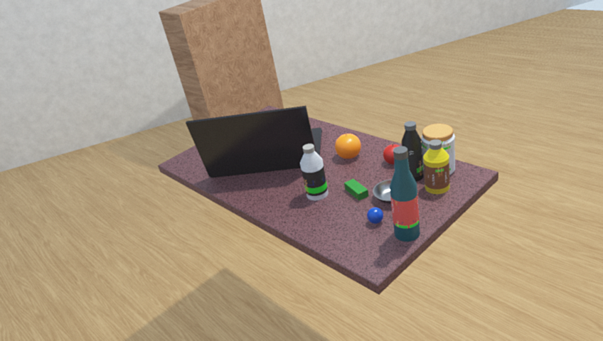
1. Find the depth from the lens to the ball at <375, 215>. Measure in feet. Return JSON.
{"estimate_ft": 3.9}
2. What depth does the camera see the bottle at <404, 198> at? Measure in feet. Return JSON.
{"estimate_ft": 3.6}
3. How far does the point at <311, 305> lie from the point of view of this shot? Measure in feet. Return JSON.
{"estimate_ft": 7.4}
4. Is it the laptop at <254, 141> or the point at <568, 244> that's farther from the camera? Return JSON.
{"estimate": "point at <568, 244>"}
